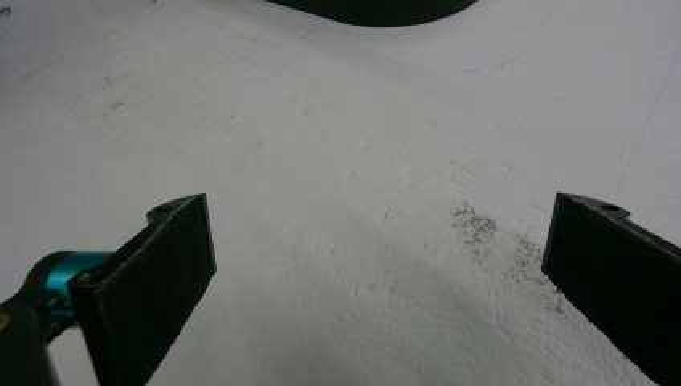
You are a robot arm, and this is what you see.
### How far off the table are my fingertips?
I'd estimate 3 cm.

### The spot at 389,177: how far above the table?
Its height is 0 cm.

